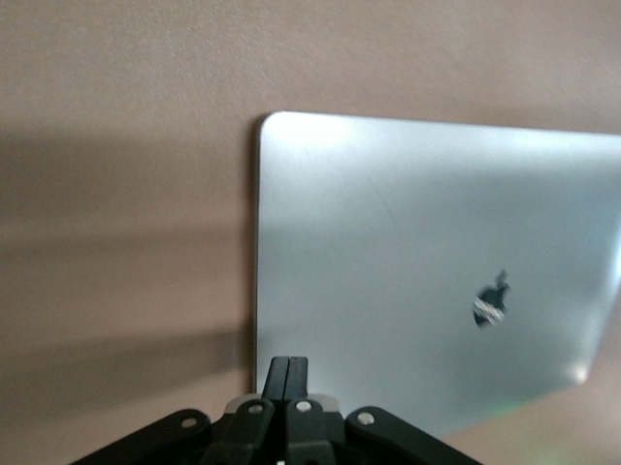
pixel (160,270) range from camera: 15.5 centimeters.
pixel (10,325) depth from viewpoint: 13.8 centimeters.
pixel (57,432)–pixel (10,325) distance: 5.4 centimeters.
